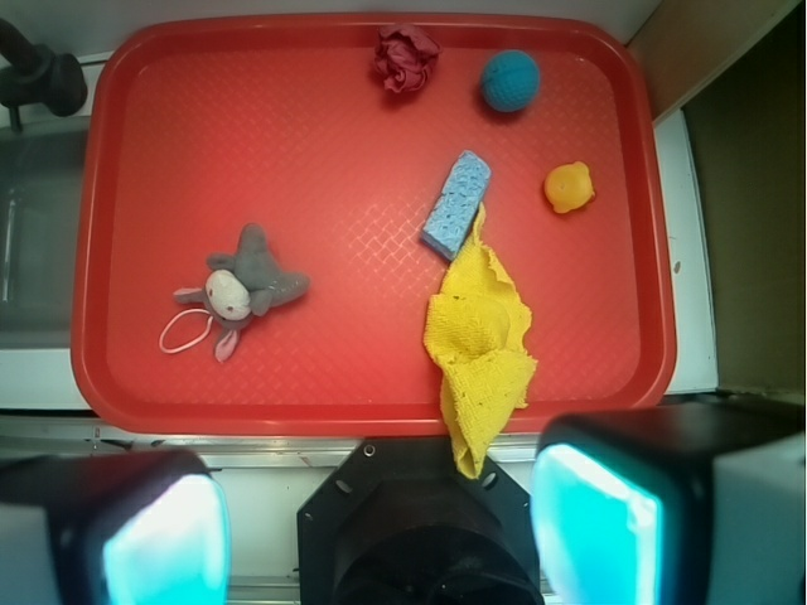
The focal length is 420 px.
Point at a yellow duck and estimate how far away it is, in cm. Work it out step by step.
Pixel: (568, 188)
Opposite edges: (544, 195), (591, 180)
Size in the image = sqrt((591 - 544)^2 + (195 - 180)^2) = 49 px
Actual size: about 3.2 cm
Distance from the camera = focal length * actual size / size in the image = 420 * 3.2 / 49 = 27.4 cm
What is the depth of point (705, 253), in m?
0.306
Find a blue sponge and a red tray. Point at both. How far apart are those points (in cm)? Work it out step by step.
Blue sponge: pixel (457, 206), depth: about 27.2 cm
Red tray: pixel (254, 76), depth: about 29.9 cm
Difference in the image plane: about 17.8 cm
Depth difference = 29.9 - 27.2 = 2.7 cm
Distance = sqrt(difference in the image plane^2 + depth difference^2) = sqrt(17.8^2 + 2.7^2) = 18.0 cm
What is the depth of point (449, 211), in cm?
27.2
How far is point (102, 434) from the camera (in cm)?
28.0
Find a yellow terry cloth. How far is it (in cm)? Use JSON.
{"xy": [479, 342], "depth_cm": 25.3}
